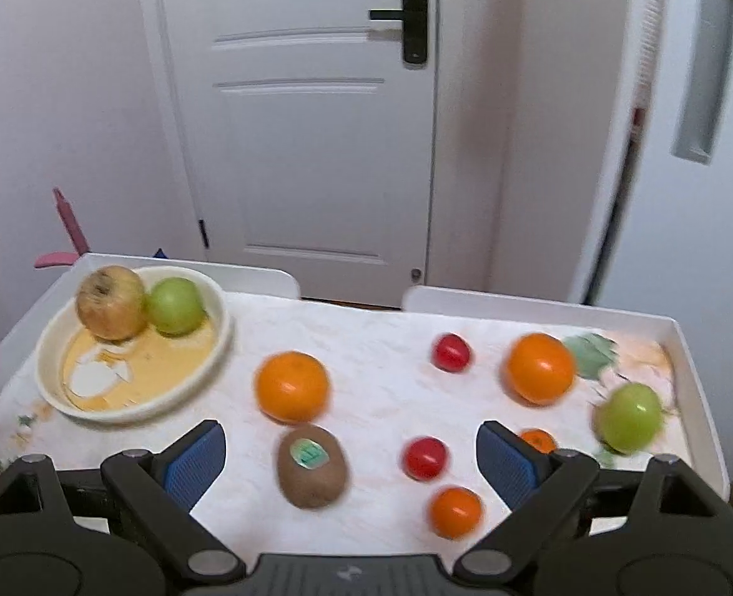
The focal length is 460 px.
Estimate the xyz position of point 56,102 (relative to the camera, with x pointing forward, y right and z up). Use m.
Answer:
(0.823, -0.700, 0.459)

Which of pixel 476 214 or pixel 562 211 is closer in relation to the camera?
pixel 562 211

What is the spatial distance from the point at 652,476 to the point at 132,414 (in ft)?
1.109

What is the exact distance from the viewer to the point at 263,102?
1.195 meters

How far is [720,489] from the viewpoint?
0.245 meters

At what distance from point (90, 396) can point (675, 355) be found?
53.5cm

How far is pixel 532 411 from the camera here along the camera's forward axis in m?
0.354

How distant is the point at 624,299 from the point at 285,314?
36.7 centimetres

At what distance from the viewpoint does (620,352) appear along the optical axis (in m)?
0.387

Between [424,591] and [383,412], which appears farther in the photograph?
[383,412]

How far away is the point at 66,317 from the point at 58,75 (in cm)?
77.7

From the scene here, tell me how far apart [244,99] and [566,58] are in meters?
0.945

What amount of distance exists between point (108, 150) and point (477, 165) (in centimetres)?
98.7

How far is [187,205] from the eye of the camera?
4.724ft

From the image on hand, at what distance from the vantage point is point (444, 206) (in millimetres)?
1300

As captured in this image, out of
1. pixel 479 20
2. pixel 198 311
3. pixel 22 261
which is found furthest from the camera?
pixel 479 20

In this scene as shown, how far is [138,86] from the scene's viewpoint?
1.111m

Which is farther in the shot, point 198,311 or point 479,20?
point 479,20

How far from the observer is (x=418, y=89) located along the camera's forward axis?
1.099 meters

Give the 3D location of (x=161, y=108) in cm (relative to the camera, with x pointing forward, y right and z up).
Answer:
(122.4, -60.9, 57.9)

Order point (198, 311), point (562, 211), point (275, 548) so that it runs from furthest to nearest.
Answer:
1. point (562, 211)
2. point (198, 311)
3. point (275, 548)

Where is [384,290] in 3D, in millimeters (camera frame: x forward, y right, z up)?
(1543, 61, 26)

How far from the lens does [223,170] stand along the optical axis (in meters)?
1.354
